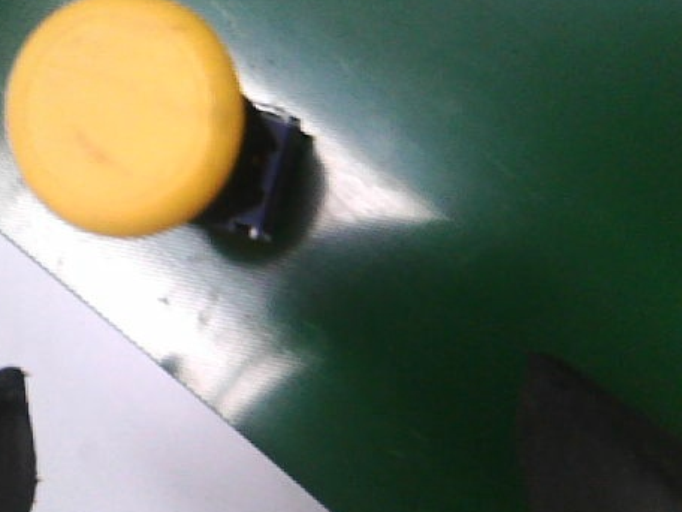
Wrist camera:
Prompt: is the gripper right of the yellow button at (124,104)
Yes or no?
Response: Yes

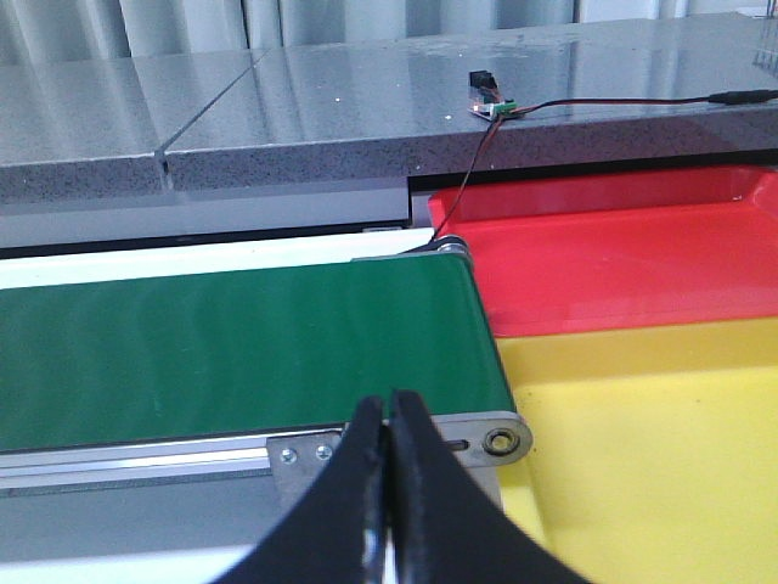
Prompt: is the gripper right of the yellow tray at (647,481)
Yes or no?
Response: No

